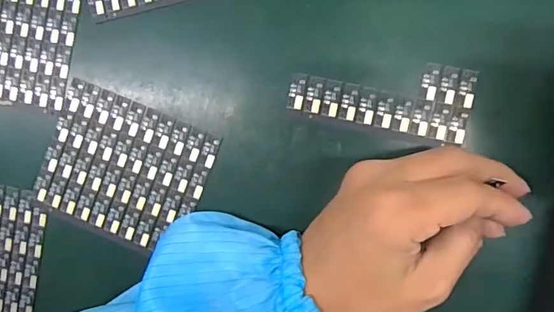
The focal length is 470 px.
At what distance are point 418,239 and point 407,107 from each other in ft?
0.306

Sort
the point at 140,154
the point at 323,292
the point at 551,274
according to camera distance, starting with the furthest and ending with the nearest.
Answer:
the point at 140,154
the point at 551,274
the point at 323,292

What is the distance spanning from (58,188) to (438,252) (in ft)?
0.745

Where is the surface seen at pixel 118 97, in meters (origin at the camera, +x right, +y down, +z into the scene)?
(-0.097, -0.036, 0.286)

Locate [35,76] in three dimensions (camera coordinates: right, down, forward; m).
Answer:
(-0.151, -0.050, 0.293)

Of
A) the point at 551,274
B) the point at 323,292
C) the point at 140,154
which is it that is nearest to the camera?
the point at 323,292

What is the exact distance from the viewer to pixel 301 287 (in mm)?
223

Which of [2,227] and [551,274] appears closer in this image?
[551,274]

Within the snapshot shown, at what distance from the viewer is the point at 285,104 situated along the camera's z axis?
0.895ft

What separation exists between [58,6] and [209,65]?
10.2 centimetres

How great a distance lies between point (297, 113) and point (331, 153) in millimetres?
30

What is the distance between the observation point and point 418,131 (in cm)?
26.4

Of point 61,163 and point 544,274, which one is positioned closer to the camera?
point 544,274

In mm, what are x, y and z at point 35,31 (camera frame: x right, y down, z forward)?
(-150, -78, 291)

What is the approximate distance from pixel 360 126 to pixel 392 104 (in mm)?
22

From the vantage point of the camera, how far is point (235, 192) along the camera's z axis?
281 millimetres

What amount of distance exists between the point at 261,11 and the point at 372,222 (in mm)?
143

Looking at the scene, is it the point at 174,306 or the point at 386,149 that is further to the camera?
the point at 386,149

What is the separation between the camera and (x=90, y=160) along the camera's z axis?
29.0 cm

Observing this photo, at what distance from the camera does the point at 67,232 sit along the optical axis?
0.967 feet

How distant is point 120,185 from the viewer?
28.8cm

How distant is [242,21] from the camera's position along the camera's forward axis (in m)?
0.274

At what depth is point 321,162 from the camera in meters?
0.272
